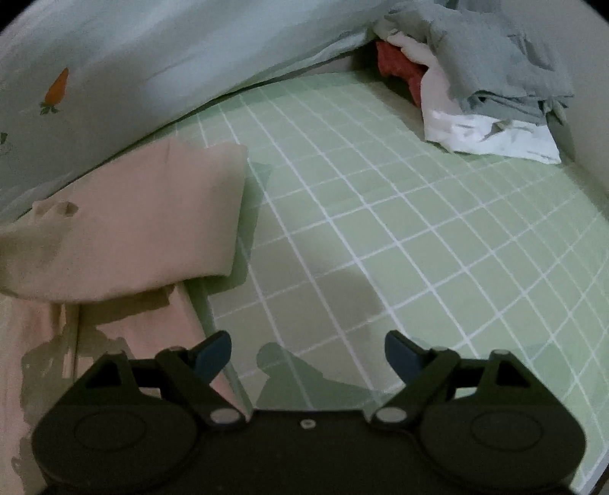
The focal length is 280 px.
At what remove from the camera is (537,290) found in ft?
0.574

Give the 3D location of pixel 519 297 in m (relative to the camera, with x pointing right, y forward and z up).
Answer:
(0.162, 0.173, -0.024)

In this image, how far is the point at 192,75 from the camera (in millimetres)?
293

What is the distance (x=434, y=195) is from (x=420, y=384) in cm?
21.4

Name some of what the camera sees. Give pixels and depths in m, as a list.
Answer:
- pale green sheet (380, 228): 0.216 m
- pink garment (133, 236): 0.214 m
- light blue quilt (133, 64): 0.230 m

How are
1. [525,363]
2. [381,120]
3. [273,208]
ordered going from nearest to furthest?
[525,363] → [273,208] → [381,120]

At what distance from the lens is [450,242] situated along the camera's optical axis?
0.206 m

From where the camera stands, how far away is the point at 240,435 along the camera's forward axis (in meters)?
0.050

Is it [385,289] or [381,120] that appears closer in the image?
[385,289]

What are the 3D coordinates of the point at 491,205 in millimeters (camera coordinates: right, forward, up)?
(178, 231, 60)

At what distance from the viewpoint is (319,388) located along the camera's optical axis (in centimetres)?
15.2

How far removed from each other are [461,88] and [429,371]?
0.279 meters

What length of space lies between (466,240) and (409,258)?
0.059 meters

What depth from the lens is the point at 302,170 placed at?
0.263m

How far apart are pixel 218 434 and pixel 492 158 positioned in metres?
0.374

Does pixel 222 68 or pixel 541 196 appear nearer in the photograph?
pixel 541 196

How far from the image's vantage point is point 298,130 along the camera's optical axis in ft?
1.021

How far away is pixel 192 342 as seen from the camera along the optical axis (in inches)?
6.56
